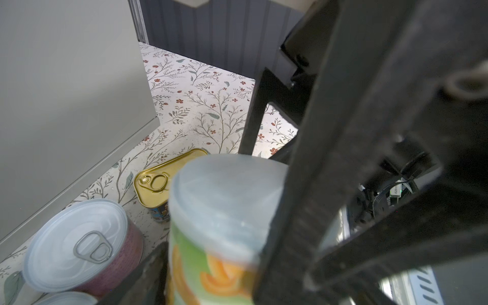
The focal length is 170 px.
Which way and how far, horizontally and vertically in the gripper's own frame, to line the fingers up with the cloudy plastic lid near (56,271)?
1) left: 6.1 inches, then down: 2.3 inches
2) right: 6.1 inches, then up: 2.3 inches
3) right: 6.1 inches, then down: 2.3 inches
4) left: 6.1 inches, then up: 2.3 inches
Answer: 1
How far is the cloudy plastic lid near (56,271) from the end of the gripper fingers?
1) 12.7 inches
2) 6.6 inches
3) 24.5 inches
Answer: 2
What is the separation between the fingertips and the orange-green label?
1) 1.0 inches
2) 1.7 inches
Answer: 2
